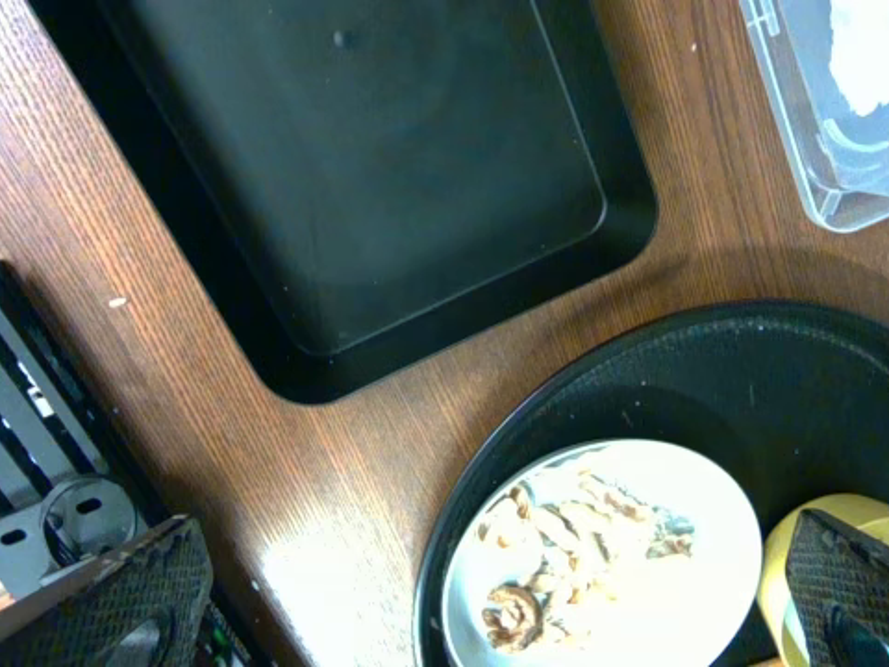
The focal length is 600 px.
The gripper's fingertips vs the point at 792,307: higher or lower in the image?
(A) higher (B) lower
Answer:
(B)
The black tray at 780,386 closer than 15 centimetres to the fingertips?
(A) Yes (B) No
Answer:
(B)
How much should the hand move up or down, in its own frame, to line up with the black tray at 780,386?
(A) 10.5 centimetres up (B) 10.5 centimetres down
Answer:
(B)
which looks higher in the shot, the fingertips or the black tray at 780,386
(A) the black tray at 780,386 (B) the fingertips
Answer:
(A)
